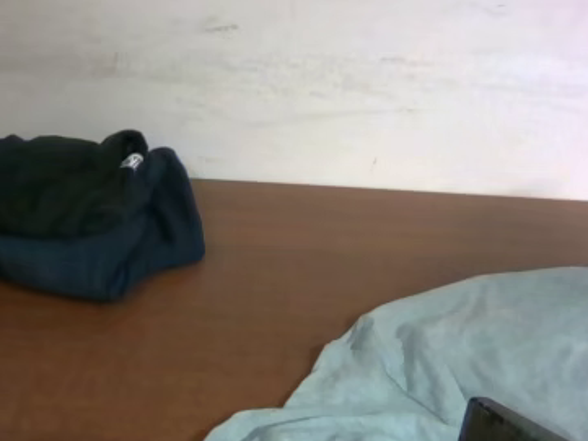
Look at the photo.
[INFO] closer: the surface at (x=351, y=78) or the surface at (x=447, y=319): the surface at (x=447, y=319)
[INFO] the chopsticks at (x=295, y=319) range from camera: not visible
[INFO] the dark navy garment at (x=75, y=264) z-depth: 0.371 meters
